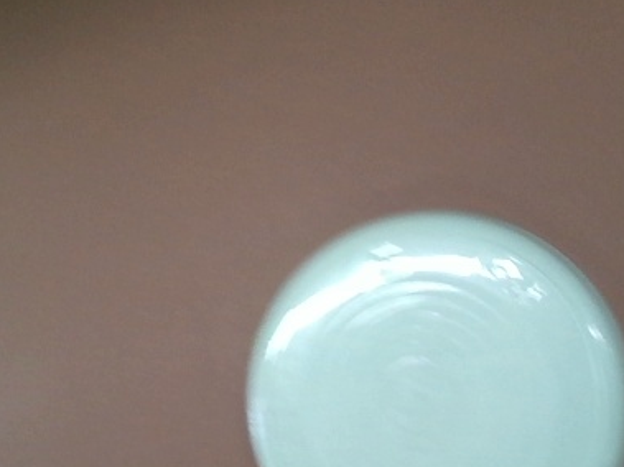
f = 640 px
**Question:** Could you estimate how far point (619, 247) is from the camera (centimetres)? Leave out the unit.
**Answer:** 28.3

**Question:** the depth at point (102, 380) (centimetres)? Leave out the unit.
**Answer:** 35.2

**Question:** Measure point (117, 273) to point (86, 201), straight line. Measure in centimetres. Leave out the unit.
**Answer:** 5.0

**Question:** What depth does the camera see point (18, 360) at (centimetres)? Leave out the unit.
**Answer:** 37.2

